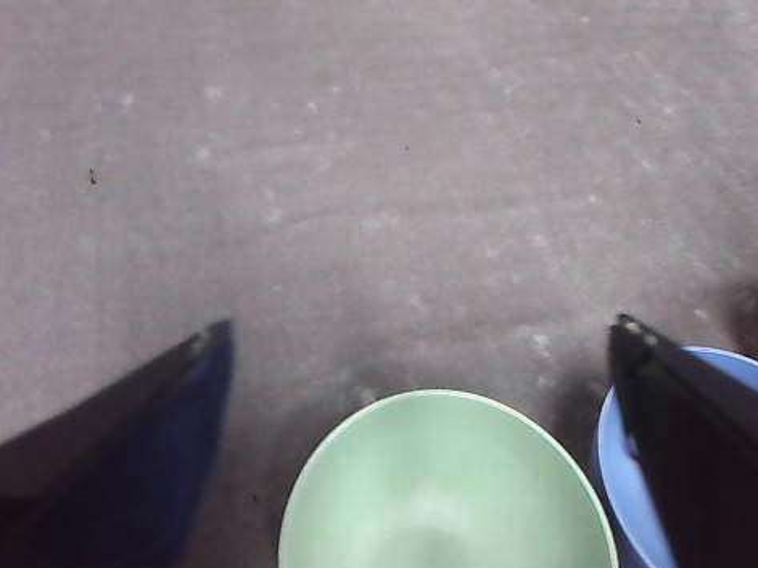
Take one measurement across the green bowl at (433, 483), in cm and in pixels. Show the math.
True size ≈ 13.9 cm
Opposite edges: (295, 485), (589, 485)
Size in the image = 589 - 295 = 294 px
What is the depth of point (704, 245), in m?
0.58
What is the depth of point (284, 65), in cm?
65.9
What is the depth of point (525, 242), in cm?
55.5
